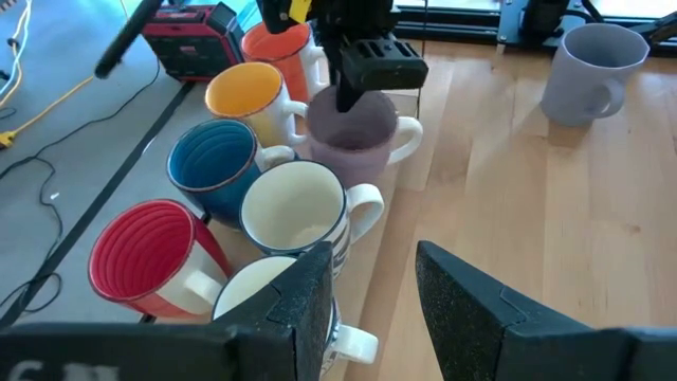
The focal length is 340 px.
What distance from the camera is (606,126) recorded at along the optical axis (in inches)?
17.83

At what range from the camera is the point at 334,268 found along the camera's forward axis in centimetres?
30.4

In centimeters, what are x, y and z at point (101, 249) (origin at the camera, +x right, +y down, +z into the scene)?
(-19.8, 4.5, 27.8)

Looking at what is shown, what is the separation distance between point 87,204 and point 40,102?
1.080m

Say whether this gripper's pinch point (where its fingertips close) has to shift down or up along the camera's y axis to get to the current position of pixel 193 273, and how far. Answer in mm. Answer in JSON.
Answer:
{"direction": "down", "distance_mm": 43}

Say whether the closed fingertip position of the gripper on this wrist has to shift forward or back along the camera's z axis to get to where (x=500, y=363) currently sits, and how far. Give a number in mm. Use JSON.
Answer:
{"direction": "back", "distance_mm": 50}

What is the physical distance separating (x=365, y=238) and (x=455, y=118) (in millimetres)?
249

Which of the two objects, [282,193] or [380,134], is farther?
[380,134]

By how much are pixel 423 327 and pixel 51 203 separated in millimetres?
2019

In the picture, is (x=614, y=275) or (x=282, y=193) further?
(x=614, y=275)

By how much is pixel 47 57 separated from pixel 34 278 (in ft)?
6.140

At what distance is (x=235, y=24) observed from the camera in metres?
1.738

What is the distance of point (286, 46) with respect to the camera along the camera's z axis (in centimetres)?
41.5

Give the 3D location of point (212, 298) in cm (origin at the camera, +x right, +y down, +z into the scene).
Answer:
(-10.2, 8.2, 26.7)

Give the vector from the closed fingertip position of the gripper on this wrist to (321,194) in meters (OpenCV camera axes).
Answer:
(-0.027, -0.019, 0.163)

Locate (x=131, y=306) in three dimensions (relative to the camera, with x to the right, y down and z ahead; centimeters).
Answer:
(-15.6, 8.4, 25.2)

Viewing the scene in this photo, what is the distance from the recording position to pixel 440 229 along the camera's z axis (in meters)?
0.406

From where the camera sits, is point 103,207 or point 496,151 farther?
point 103,207

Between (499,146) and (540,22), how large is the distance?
0.236 m

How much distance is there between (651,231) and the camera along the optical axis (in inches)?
14.56

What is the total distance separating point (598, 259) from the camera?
361 millimetres

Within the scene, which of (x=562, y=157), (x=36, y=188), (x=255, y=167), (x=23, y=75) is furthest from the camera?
(x=23, y=75)

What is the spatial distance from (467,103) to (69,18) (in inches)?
138.26

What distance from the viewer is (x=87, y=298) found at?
1.363 metres

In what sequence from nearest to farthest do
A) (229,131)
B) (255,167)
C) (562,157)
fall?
1. (255,167)
2. (229,131)
3. (562,157)

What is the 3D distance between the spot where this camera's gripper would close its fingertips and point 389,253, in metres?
0.296

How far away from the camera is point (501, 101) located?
50.3cm
